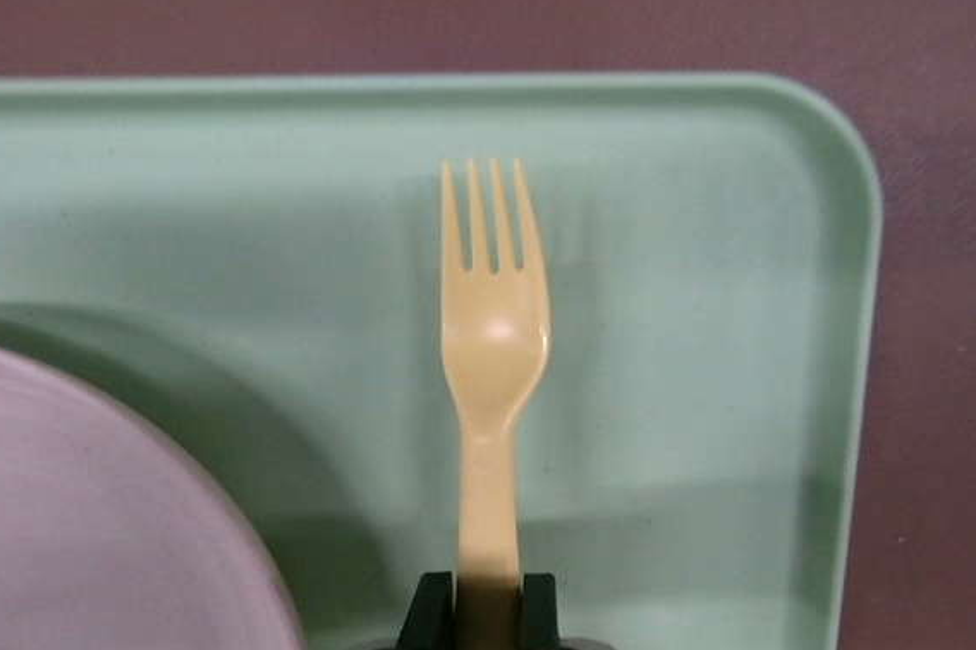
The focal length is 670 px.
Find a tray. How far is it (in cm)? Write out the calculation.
Position in the image: (212, 248)
Edge pixels: (377, 635), (438, 78)
Apparent size = sqrt((438 - 377)**2 + (635 - 78)**2) = 560 px
Actual size ~ 14.8 cm
Depth = focal length * actual size / apparent size = 670 * 14.8 / 560 = 17.7 cm
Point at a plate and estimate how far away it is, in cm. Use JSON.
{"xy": [133, 592], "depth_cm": 18.3}
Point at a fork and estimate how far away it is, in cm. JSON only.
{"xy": [495, 303], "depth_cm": 15.2}
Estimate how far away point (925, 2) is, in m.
0.156
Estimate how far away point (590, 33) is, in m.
0.158
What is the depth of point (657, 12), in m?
0.157
